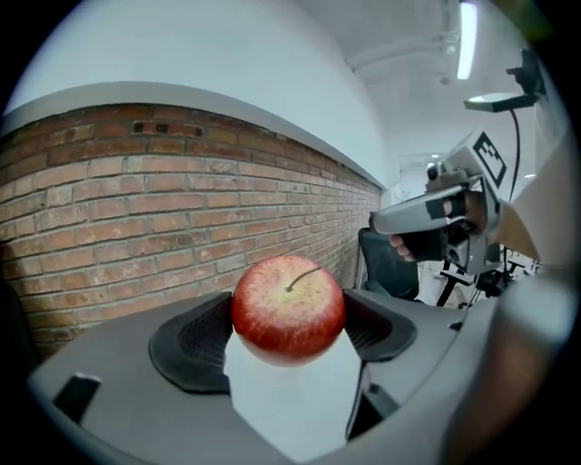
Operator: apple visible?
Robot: yes
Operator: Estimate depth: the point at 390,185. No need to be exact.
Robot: 2331 millimetres
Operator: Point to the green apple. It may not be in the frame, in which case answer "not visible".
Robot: not visible
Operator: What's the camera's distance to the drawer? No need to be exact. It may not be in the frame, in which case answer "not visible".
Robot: not visible
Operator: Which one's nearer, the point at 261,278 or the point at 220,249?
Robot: the point at 261,278
